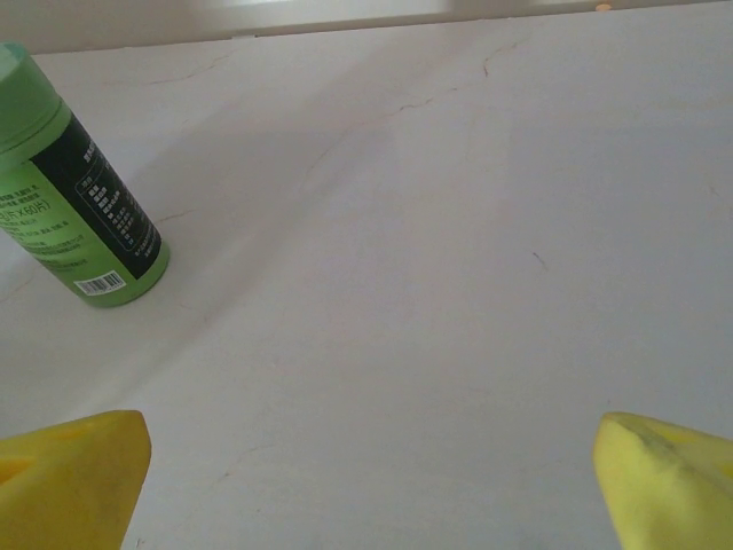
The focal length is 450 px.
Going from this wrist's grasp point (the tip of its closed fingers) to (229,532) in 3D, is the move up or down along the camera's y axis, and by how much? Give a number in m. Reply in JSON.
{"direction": "down", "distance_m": 0.053}

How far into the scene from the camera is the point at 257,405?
177 mm

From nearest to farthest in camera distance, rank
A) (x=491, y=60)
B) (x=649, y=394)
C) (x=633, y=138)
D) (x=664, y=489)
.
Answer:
(x=664, y=489), (x=649, y=394), (x=633, y=138), (x=491, y=60)

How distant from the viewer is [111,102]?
0.36 m

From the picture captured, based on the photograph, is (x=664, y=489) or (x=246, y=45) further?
(x=246, y=45)

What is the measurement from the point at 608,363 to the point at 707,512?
4.38 inches

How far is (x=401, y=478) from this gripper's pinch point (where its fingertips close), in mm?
69

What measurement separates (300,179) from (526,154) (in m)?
0.13

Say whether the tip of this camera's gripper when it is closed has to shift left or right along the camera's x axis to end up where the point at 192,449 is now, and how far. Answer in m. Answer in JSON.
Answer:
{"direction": "left", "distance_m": 0.066}

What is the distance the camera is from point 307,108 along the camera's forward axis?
0.31 metres

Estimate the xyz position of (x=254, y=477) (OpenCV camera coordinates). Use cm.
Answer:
(-3.9, 7.2, 16.0)

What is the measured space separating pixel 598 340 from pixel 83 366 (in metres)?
0.22

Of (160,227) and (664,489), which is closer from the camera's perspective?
(664,489)

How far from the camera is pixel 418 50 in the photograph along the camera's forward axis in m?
0.34

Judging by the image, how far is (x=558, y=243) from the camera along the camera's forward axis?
0.20m

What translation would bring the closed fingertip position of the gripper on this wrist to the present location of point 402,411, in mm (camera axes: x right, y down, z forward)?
(13, 17, 73)

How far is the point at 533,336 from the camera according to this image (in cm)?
17.9

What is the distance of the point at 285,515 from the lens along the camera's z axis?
0.494 feet

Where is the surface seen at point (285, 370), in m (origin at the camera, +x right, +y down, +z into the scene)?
(-0.032, 0.039, 0.185)

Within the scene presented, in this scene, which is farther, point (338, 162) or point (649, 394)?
point (338, 162)

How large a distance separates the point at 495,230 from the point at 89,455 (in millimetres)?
185

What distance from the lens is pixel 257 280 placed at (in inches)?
8.54

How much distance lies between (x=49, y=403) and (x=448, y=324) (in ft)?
0.57

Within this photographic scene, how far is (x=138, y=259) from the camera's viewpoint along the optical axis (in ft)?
0.69

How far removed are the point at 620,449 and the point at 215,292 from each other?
17.9 centimetres

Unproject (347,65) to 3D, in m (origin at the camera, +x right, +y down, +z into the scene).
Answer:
(-0.013, -0.157, 0.337)

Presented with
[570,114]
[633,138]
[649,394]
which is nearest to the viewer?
[649,394]
